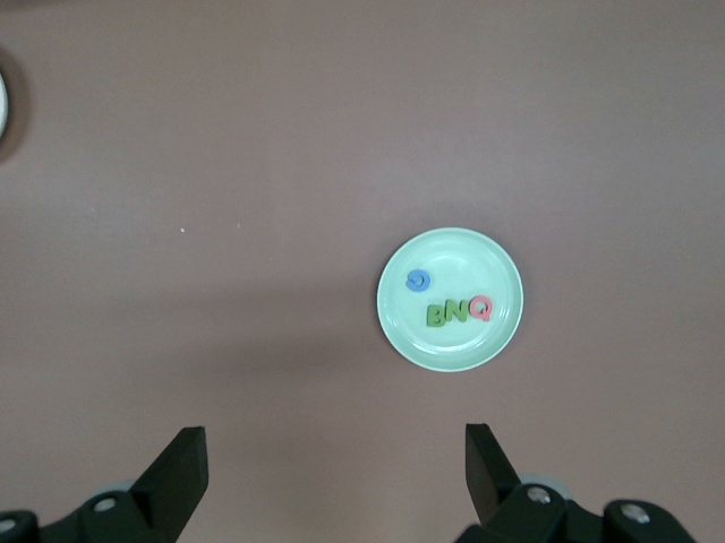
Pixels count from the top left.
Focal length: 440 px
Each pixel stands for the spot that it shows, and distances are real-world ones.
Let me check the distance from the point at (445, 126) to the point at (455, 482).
about 512 mm
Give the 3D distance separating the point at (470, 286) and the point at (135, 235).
about 482 mm
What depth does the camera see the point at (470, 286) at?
about 609 mm
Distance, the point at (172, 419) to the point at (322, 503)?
about 258 mm
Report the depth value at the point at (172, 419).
about 651 mm
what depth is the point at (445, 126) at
about 593 mm
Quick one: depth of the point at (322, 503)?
about 654 mm
